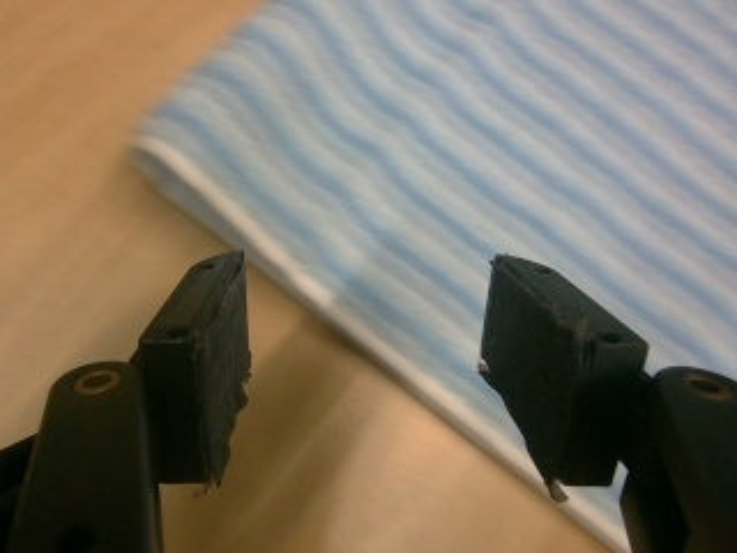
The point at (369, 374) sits 16 cm from the camera.
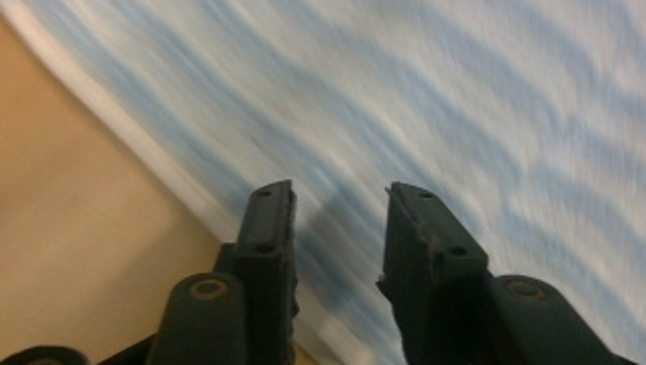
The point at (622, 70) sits 16 cm from the camera.
